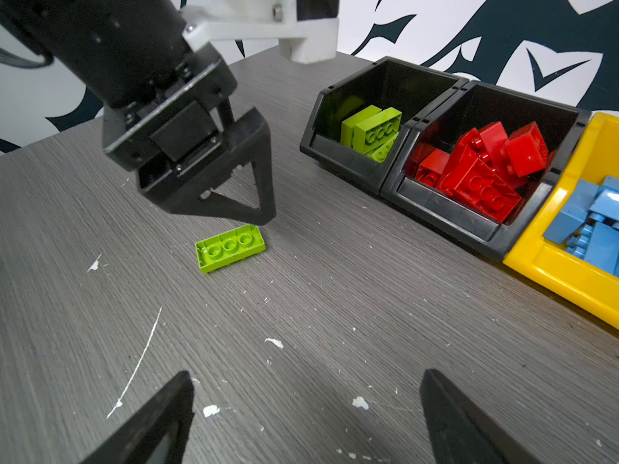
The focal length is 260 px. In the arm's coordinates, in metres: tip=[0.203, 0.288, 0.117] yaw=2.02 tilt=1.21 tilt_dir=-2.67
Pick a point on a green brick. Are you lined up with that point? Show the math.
Green brick: at (234, 245)
Spot straight below the gripper: (319, 430)
Gap right in the image ≈ -0.080 m
Gap up in the image ≈ 0.144 m
Image right, in the arm's axes = (cos(yaw), sin(yaw)) = (cos(2.02), sin(2.02)) = (-0.434, 0.901)
Image up, in the arm's axes = (-sin(yaw), cos(yaw)) = (-0.901, -0.434)
Move = gap right * image right + gap up * image up = -0.080 * (-0.434, 0.901) + 0.144 * (-0.901, -0.434) = (-0.095, -0.135) m
New position = tip + move = (0.203, 0.288) + (-0.095, -0.135) = (0.108, 0.153) m
Distance to move = sqrt((-0.095)^2 + (-0.135)^2) = 0.165 m
Lined up (within 0.02 m)? 0.165 >= 0.02, so no
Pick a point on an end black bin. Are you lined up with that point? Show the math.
End black bin: at (484, 103)
Spot straight below the gripper: (319, 430)
Gap right in the image ≈ 0.212 m
Gap up in the image ≈ 0.290 m
Image right, in the arm's axes = (cos(yaw), sin(yaw)) = (cos(2.02), sin(2.02)) = (-0.434, 0.901)
Image up, in the arm's axes = (-sin(yaw), cos(yaw)) = (-0.901, -0.434)
Move = gap right * image right + gap up * image up = 0.212 * (-0.434, 0.901) + 0.290 * (-0.901, -0.434) = (-0.353, 0.065) m
New position = tip + move = (0.203, 0.288) + (-0.353, 0.065) = (-0.150, 0.353) m
Distance to move = sqrt((-0.353)^2 + 0.065^2) = 0.359 m
Lined up (within 0.02 m)? 0.359 >= 0.02, so no
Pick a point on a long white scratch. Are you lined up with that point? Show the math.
Long white scratch: at (118, 403)
Spot straight below the gripper: (319, 430)
Gap right in the image ≈ -0.146 m
Gap up in the image ≈ 0.018 m
Image right, in the arm's axes = (cos(yaw), sin(yaw)) = (cos(2.02), sin(2.02)) = (-0.434, 0.901)
Image up, in the arm's axes = (-sin(yaw), cos(yaw)) = (-0.901, -0.434)
Move = gap right * image right + gap up * image up = -0.146 * (-0.434, 0.901) + 0.018 * (-0.901, -0.434) = (0.047, -0.139) m
New position = tip + move = (0.203, 0.288) + (0.047, -0.139) = (0.250, 0.149) m
Distance to move = sqrt(0.047^2 + (-0.139)^2) = 0.147 m
Lined up (within 0.02 m)? 0.147 >= 0.02, so no
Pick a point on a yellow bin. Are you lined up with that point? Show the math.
Yellow bin: at (595, 290)
Spot straight below the gripper: (319, 430)
Gap right in the image ≈ 0.205 m
Gap up in the image ≈ 0.070 m
Image right, in the arm's axes = (cos(yaw), sin(yaw)) = (cos(2.02), sin(2.02)) = (-0.434, 0.901)
Image up, in the arm's axes = (-sin(yaw), cos(yaw)) = (-0.901, -0.434)
Move = gap right * image right + gap up * image up = 0.205 * (-0.434, 0.901) + 0.070 * (-0.901, -0.434) = (-0.152, 0.154) m
New position = tip + move = (0.203, 0.288) + (-0.152, 0.154) = (0.051, 0.442) m
Distance to move = sqrt((-0.152)^2 + 0.154^2) = 0.216 m
Lined up (within 0.02 m)? 0.216 >= 0.02, so no
